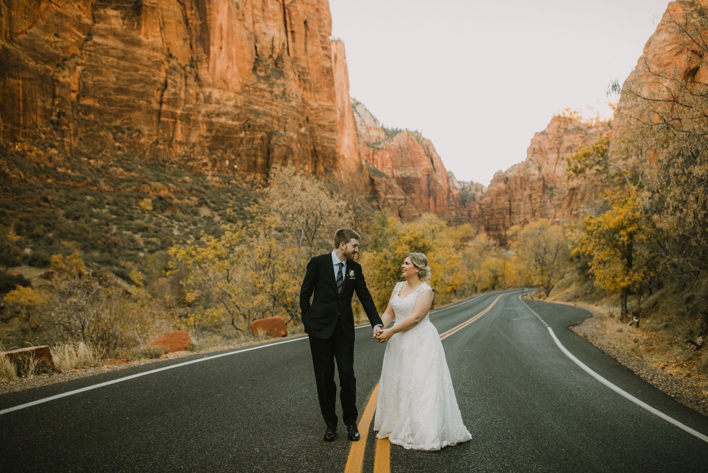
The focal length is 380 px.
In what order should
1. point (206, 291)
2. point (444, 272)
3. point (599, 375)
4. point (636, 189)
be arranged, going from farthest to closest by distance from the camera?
1. point (444, 272)
2. point (206, 291)
3. point (636, 189)
4. point (599, 375)

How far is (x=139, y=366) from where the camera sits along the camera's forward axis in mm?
6391

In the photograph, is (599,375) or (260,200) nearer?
(599,375)

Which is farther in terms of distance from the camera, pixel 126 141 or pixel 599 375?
pixel 126 141

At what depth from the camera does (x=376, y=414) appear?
3.80 meters

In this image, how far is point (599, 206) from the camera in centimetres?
1839

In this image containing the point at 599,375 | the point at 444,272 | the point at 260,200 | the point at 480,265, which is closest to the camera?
the point at 599,375

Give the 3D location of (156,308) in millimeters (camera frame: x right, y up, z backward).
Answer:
(-11573, -4241, -22094)

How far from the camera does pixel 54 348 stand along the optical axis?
24.7 feet

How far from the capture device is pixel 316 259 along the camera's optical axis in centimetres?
393

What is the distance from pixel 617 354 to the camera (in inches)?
359

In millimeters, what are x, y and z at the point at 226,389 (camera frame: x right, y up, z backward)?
(-1762, -2118, -5211)

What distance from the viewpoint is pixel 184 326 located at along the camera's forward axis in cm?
1627

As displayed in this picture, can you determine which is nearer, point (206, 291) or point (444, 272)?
point (206, 291)

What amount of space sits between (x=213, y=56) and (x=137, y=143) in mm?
19087

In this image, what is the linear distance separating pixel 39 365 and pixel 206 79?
183ft

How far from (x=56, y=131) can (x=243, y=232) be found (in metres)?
35.3

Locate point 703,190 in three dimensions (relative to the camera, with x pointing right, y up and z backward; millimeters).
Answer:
(6610, 874, -7105)

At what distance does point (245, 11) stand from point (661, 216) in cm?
6701

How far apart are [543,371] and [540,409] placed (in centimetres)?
271

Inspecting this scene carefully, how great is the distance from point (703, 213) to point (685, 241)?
108 inches

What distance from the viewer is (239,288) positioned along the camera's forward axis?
1619 centimetres

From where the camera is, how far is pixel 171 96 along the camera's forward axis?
4938 cm
